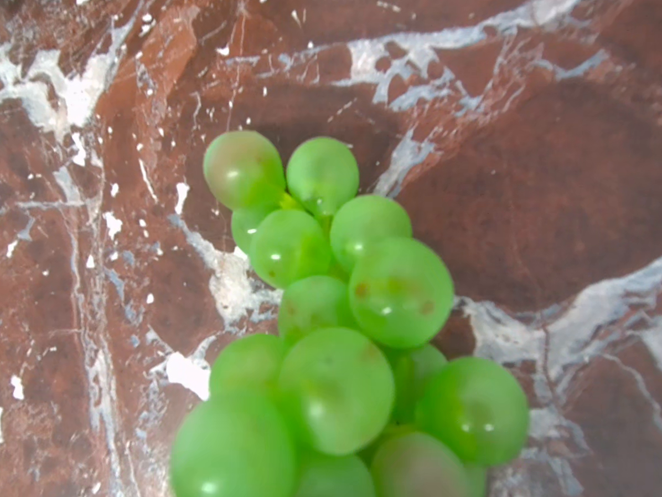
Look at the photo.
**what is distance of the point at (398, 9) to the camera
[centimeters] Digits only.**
12.3

